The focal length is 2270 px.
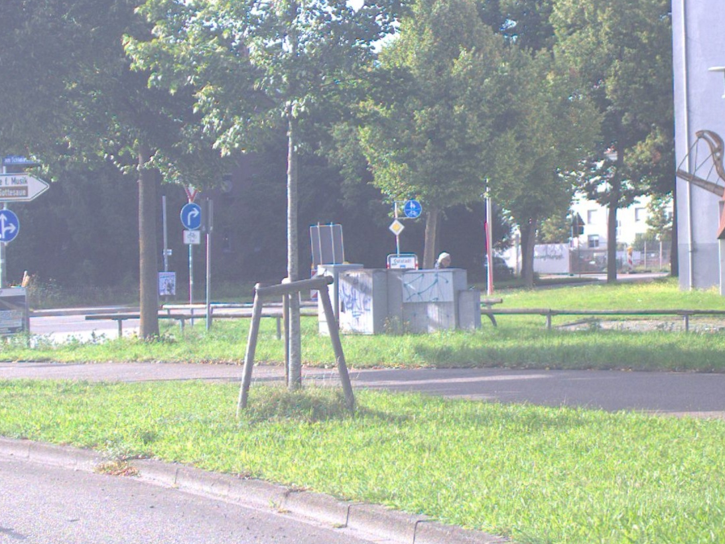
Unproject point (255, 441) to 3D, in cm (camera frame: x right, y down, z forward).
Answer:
(-80, 126, 1700)

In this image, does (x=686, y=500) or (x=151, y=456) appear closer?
(x=686, y=500)

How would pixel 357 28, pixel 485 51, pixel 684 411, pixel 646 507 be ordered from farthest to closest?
pixel 485 51 > pixel 684 411 > pixel 357 28 > pixel 646 507

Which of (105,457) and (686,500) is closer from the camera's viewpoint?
(686,500)

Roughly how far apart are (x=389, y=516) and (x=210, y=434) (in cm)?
500

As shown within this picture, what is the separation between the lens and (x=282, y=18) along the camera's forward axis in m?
19.9

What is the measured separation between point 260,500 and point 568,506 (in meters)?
3.13

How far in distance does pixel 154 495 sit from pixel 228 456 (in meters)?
1.26

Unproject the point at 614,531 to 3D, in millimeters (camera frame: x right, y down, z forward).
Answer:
(1219, 1250, 11021)

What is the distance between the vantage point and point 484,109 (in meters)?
74.4

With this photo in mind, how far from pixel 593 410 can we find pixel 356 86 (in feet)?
11.3

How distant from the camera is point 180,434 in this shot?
17.7 meters

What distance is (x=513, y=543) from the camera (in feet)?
36.8

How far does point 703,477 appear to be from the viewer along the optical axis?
13.9m

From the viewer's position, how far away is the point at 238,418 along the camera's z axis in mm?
19288

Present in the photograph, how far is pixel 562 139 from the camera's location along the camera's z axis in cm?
7734

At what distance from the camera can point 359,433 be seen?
59.4 feet

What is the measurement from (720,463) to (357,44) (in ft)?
18.5

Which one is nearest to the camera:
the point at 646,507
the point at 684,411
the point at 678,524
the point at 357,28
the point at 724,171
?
the point at 678,524

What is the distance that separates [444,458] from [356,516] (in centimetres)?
264

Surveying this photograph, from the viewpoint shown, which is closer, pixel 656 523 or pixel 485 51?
pixel 656 523

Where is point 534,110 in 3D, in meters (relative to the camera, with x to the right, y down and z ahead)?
(5.79, -5.42, 76.85)

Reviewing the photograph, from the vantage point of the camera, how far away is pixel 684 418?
1824 cm
